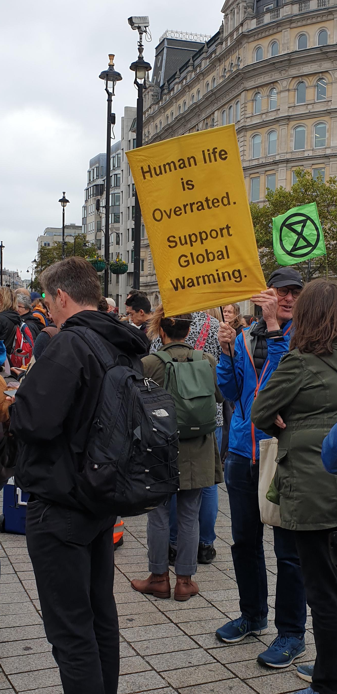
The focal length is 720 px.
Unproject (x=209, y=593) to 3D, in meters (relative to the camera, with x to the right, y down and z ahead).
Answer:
(0.29, 1.76, 5.22)

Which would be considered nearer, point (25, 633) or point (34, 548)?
point (34, 548)

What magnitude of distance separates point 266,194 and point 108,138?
3043 cm

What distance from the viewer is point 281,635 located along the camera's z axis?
13.7 feet

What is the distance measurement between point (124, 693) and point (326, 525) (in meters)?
1.37

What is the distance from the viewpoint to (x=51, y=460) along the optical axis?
288 centimetres

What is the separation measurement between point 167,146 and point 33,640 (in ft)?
9.69

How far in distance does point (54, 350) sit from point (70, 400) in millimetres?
207

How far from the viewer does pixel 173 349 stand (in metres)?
5.24

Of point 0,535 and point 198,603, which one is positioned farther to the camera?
point 0,535

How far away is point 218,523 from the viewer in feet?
23.8

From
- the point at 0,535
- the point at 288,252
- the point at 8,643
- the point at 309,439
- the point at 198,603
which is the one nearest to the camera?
the point at 309,439

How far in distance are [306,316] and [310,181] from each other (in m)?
42.6

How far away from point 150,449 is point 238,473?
1.68m

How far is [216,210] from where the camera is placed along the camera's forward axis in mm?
3977

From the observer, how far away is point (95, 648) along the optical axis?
9.78ft

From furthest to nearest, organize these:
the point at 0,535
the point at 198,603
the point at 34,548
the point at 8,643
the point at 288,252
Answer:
the point at 288,252
the point at 0,535
the point at 198,603
the point at 8,643
the point at 34,548

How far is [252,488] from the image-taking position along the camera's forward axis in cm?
442

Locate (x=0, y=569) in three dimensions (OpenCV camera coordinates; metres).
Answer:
(-1.11, 1.47, 4.82)

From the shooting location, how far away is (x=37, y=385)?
2786 mm

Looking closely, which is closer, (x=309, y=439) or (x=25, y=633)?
(x=309, y=439)

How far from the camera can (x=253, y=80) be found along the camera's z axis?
200 ft

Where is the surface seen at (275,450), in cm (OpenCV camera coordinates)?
(61, 59, 411)
